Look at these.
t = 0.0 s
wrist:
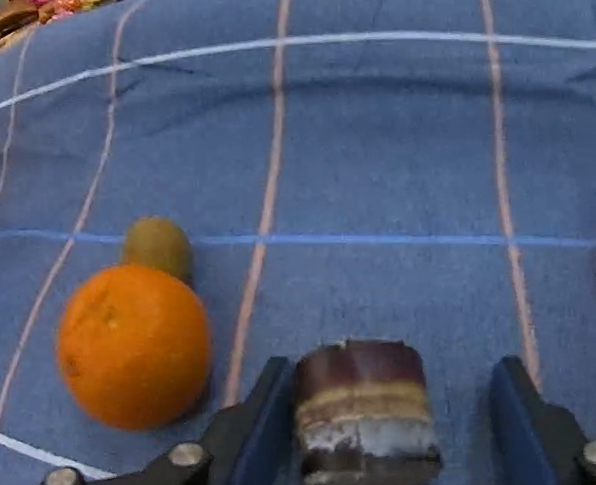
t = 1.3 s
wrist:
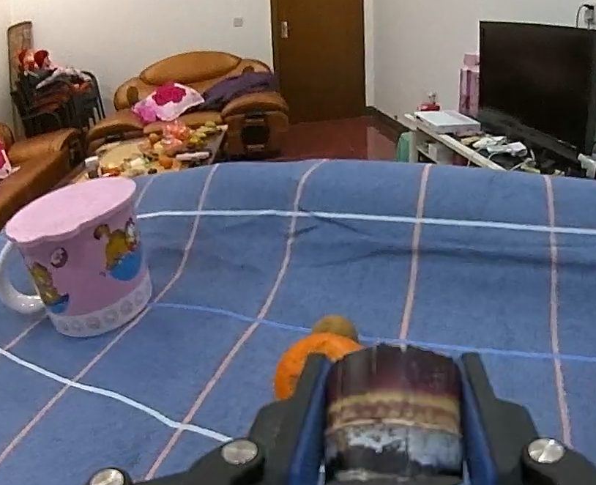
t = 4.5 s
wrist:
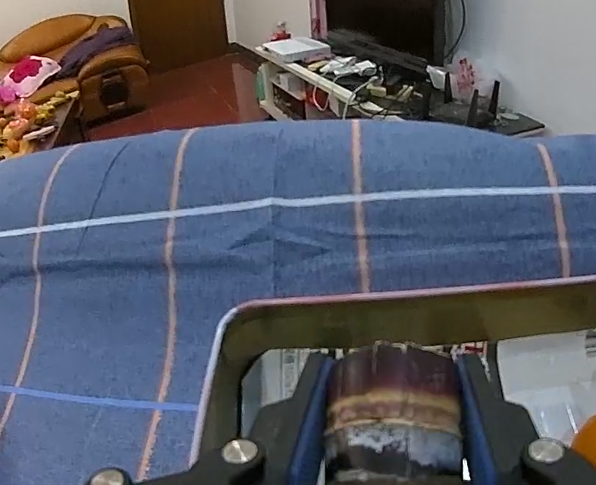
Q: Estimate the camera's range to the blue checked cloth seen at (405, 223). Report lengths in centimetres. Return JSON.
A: {"answer_cm": 18.8}
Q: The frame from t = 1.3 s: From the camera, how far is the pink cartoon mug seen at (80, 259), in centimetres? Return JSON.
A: {"answer_cm": 26.0}
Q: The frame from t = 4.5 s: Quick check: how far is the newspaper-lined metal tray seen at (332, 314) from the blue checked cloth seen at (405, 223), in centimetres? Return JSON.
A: {"answer_cm": 5.8}
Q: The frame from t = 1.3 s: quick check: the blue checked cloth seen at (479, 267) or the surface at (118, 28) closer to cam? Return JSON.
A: {"answer": "blue checked cloth seen at (479, 267)"}
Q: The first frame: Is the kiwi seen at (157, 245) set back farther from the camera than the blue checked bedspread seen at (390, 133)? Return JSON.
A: {"answer": false}
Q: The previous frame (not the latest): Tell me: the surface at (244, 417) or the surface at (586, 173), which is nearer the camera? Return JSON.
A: {"answer": "surface at (244, 417)"}
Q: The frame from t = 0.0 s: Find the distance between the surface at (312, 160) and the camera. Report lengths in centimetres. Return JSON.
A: {"answer_cm": 17.7}
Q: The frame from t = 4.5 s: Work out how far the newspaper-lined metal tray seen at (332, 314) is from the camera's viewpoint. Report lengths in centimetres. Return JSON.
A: {"answer_cm": 15.5}
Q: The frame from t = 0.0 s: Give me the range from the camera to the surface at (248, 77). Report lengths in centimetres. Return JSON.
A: {"answer_cm": 18.7}
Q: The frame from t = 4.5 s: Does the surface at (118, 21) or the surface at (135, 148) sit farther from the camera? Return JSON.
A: {"answer": "surface at (118, 21)"}
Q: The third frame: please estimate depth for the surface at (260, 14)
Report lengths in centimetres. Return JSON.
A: {"answer_cm": 320.0}
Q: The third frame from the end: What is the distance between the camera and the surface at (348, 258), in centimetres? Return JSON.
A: {"answer_cm": 15.2}
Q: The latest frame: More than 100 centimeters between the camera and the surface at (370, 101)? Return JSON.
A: {"answer": true}
